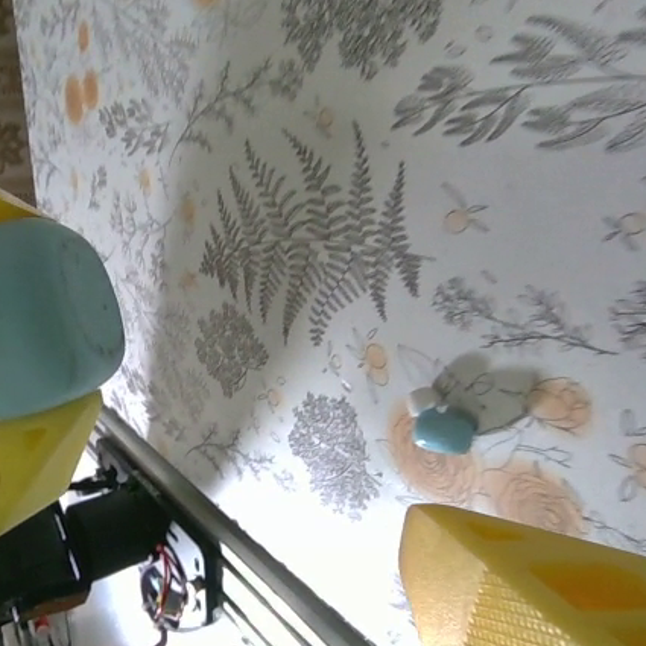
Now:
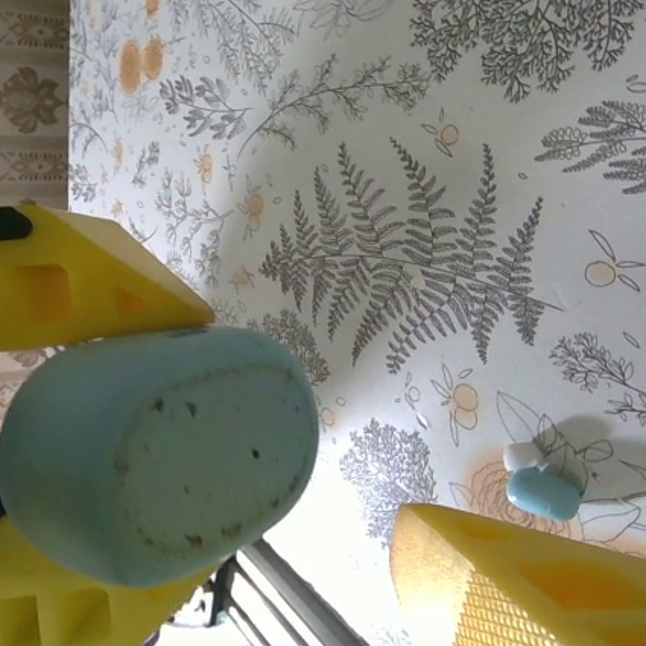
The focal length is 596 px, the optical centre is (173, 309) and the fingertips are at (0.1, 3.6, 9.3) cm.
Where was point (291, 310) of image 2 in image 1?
[229, 302]
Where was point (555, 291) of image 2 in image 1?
[426, 243]
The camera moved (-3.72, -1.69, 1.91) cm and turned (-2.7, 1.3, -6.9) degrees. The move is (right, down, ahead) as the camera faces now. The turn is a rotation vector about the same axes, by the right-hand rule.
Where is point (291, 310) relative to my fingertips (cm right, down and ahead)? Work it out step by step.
Match in image 1: (229, 302)
Lens distortion: small
With the camera's turn undone = (229, 302) rotated by (2.7, -1.3, 6.9) degrees = (218, 280)
Shift in x = 218 - 291 = -73 px
Pixels from centre = 218 - 173 = 45 px
Depth = (focal length * move right - pixels from centre * move ahead) / shift = (596 * (-3.72) - 45 * 1.91) / (-73) = (-2217.12 - 85.95) / (-73) = -2303.07 / (-73) = 31.5 cm
Right of the camera = (x - centre x) * depth / focal length = (291 - 173) * 31.5 / 596 = 6.2 cm
Down from the camera = (y - centre y) * depth / focal length = (310 - 309) * 31.5 / 596 = 0.1 cm
Offset = (right, down, depth) - fingertips = (6.2, 0.1, 31.5) - (0.1, 3.6, 9.3) = (6.1, -3.5, 22.2) cm
Between the fingers? no
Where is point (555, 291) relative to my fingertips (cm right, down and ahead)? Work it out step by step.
Match in image 1: (426, 243)
Lens distortion: small
With the camera's turn undone = (426, 243) rotated by (2.7, -1.3, 6.9) degrees = (419, 245)
Shift in x = 419 - 555 = -136 px
Pixels from centre = 419 - 173 = 246 px
Depth = (focal length * move right - pixels from centre * move ahead) / shift = (596 * (-3.72) - 246 * 1.91) / (-136) = (-2217.12 - 469.86) / (-136) = -2686.98 / (-136) = 19.8 cm
Right of the camera: about 12.9 cm
Down from the camera: about -0.6 cm
Offset = (right, down, depth) - fingertips = (12.9, -0.6, 19.8) - (0.1, 3.6, 9.3) = (12.8, -4.2, 10.5) cm
Between the fingers? no
